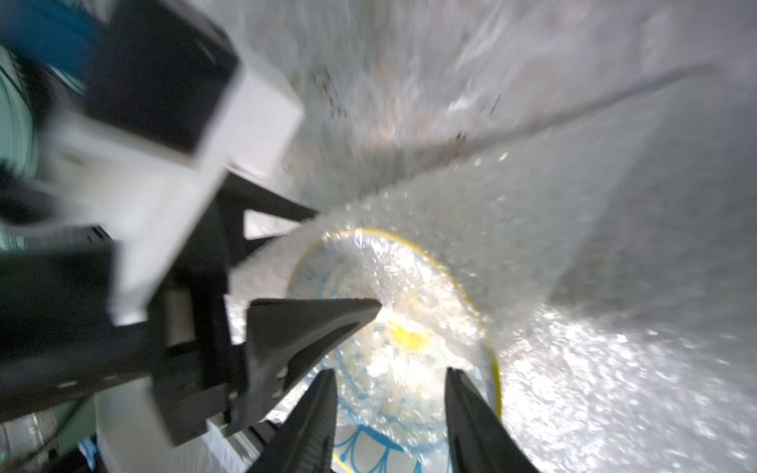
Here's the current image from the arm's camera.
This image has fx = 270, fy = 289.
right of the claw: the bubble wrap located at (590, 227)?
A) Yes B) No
A
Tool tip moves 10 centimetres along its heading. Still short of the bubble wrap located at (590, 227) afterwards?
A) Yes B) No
B
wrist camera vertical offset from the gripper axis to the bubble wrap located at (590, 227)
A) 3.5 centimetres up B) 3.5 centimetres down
A
